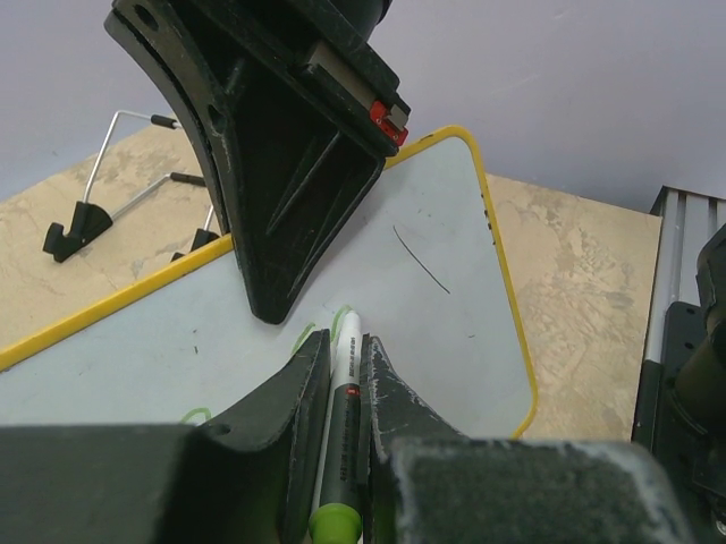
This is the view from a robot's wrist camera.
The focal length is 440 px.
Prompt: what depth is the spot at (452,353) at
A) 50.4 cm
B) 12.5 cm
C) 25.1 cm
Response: C) 25.1 cm

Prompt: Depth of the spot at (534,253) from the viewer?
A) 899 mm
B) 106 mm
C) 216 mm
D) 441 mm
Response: D) 441 mm

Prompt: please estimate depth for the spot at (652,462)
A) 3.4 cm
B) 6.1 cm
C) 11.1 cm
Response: A) 3.4 cm

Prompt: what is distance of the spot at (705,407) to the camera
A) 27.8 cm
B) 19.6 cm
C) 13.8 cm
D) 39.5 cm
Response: A) 27.8 cm

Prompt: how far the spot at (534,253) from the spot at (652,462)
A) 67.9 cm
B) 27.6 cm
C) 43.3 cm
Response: C) 43.3 cm

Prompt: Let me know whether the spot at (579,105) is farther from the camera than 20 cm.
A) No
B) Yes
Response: B) Yes

